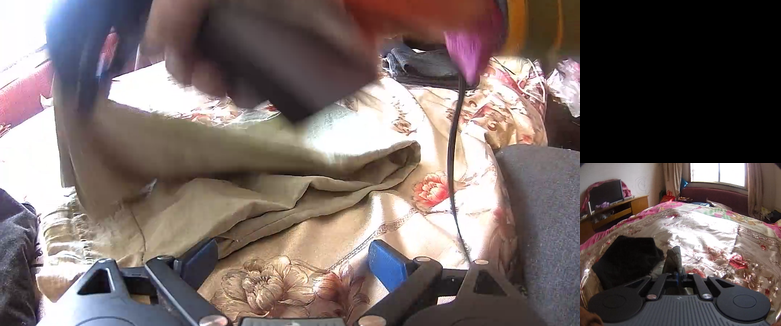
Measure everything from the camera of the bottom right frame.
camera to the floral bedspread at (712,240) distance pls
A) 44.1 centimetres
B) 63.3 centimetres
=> A
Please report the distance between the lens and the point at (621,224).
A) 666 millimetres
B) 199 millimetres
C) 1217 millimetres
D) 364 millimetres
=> A
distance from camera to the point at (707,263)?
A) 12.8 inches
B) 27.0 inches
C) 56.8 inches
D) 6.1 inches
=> A
